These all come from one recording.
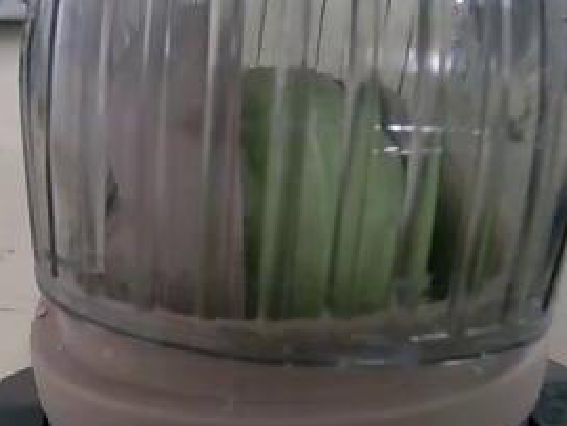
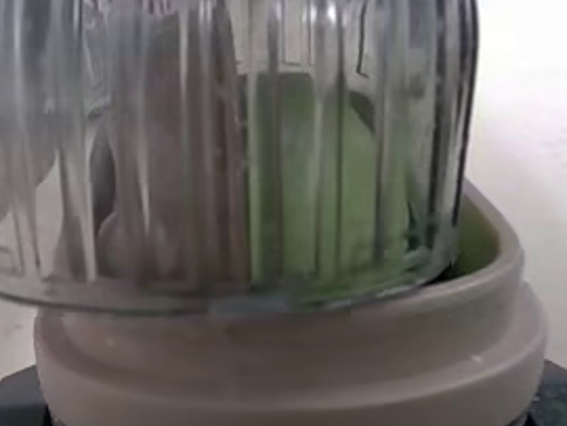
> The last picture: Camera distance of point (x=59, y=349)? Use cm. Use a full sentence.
From where the picture was taken, point (x=59, y=349) is about 6.2 cm away.
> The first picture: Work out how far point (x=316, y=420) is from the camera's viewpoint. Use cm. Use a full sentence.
The camera is separated from point (x=316, y=420) by 5.6 cm.
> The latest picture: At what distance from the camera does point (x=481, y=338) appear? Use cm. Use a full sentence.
The estimated depth of point (x=481, y=338) from the camera is 6.2 cm.
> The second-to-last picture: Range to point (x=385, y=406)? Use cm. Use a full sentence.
Point (x=385, y=406) appears at a camera distance of 5.7 cm.
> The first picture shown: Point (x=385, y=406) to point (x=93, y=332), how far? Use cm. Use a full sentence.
The 3D distance between point (x=385, y=406) and point (x=93, y=332) comes to 2.1 cm.
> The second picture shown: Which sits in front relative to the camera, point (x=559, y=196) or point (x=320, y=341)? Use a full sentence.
In the depth comparison of point (x=559, y=196) and point (x=320, y=341), the closer one is point (x=320, y=341).
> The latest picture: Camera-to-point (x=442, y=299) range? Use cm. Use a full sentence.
The distance between the lens and point (x=442, y=299) is 6.0 cm.
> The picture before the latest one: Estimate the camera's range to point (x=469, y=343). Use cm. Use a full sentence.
The distance between the lens and point (x=469, y=343) is 6.0 cm.
